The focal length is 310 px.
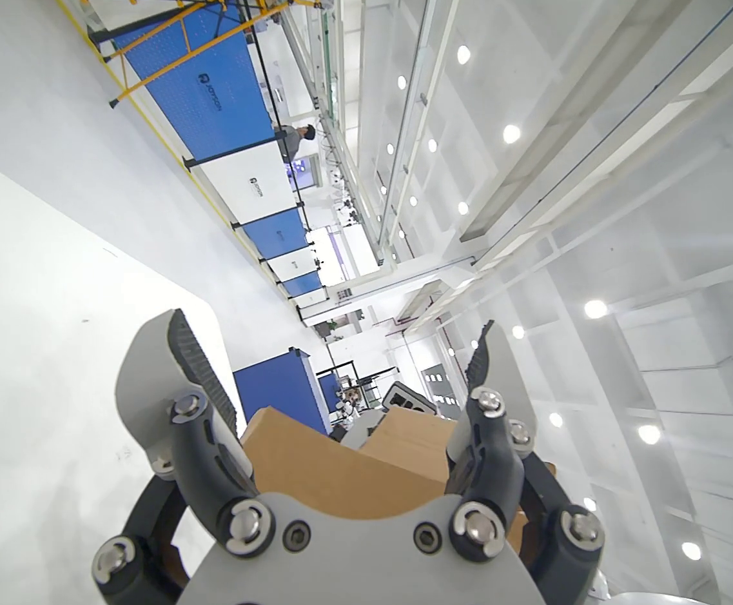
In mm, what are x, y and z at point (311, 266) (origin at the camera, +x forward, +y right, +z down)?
(6356, -1120, -729)

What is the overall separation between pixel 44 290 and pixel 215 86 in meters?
3.221

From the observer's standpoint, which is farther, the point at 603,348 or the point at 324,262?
the point at 324,262

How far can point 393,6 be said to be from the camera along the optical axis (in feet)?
15.725

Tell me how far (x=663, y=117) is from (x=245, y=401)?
3489mm

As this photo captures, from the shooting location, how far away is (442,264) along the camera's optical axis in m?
5.572

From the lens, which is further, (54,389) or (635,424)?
(635,424)

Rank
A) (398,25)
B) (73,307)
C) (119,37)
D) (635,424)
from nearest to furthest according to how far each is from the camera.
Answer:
(73,307) → (119,37) → (635,424) → (398,25)

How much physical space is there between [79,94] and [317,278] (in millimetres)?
5078

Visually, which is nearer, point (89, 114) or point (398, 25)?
point (89, 114)

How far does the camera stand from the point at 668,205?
2.675 m

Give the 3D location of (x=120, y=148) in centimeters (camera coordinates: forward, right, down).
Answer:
(198.3, -163.5, -103.2)

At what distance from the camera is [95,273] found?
401 mm

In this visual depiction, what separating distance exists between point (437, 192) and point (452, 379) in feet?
13.699

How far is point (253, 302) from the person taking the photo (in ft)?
13.313

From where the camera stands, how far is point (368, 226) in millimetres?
7050

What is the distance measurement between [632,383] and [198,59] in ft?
18.072

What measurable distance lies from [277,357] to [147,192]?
6.230 feet

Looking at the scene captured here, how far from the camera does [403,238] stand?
292.18 inches

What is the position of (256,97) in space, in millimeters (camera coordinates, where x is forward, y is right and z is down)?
(2968, -1048, -1959)

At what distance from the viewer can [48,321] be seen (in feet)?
0.982

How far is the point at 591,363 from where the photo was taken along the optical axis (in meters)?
3.993

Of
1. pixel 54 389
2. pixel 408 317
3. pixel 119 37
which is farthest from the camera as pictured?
pixel 408 317
